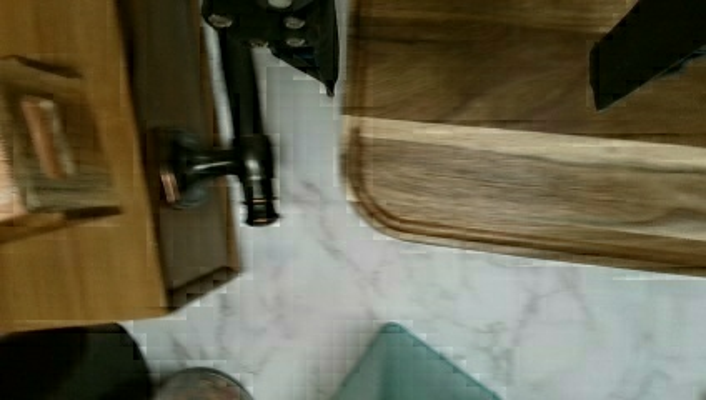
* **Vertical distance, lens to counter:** 397 millimetres.
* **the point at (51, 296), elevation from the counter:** 127 millimetres.
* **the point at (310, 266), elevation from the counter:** 0 millimetres.
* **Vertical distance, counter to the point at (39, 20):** 127 millimetres.
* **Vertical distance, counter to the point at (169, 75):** 69 millimetres.
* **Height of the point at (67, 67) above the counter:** 127 millimetres.
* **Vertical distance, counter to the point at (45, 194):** 182 millimetres.
